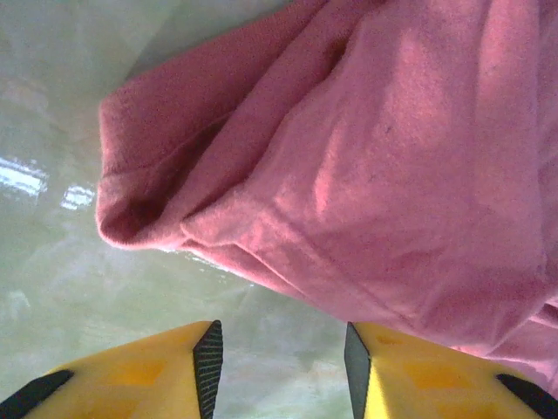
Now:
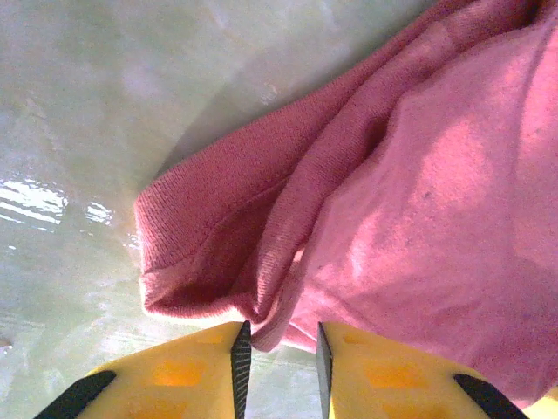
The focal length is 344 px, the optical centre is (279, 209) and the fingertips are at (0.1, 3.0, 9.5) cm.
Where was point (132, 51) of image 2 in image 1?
out of view
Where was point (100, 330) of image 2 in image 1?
[65, 252]
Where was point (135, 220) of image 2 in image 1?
[97, 129]
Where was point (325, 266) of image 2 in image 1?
[288, 196]
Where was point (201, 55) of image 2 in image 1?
out of view
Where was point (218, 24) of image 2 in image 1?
out of view
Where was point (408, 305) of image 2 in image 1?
[372, 247]
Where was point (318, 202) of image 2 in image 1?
[275, 120]
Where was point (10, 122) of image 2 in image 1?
out of view
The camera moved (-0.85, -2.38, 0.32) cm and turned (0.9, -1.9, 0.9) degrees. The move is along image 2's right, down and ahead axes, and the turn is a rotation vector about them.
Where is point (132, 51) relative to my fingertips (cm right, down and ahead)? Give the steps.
In image 1: out of view, so can't triangulate
Depth by eye ≈ 8.2 cm
Right of the camera = (x - centre x) × depth / focal length = (132 - 279) × 8.2 / 344 = -3.5 cm
Down from the camera = (y - centre y) × depth / focal length = (51 - 209) × 8.2 / 344 = -3.8 cm
Offset = (right, down, depth) - fingertips = (-3.5, -3.8, 8.2) - (0.1, 3.0, 9.5) = (-3.6, -6.8, -1.3) cm
Between the fingers? no
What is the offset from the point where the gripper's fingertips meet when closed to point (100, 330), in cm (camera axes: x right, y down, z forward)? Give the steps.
In image 1: (65, 252)
Lens distortion: small
Corrected for the turn = (65, 252) rotated by (-0.9, 1.9, -0.9) degrees = (81, 260)
Disparity in y = 260 - 330 = -70 px
Pixels from centre = 260 - 209 = 51 px
Depth = (focal length × move down - pixels from centre × move ahead) / disparity = (344 × (-2.38) - 51 × 0.32) / (-70) = (-818.72 - 16.32) / (-70) = -835.04 / (-70) = 11.9 cm
Right of the camera = (x - centre x) × depth / focal length = (100 - 279) × 11.9 / 344 = -6.2 cm
Down from the camera = (y - centre y) × depth / focal length = (330 - 209) × 11.9 / 344 = 4.2 cm
Offset = (right, down, depth) - fingertips = (-6.2, 4.2, 11.9) - (0.1, 3.0, 9.5) = (-6.3, 1.2, 2.4) cm
Between the fingers? no
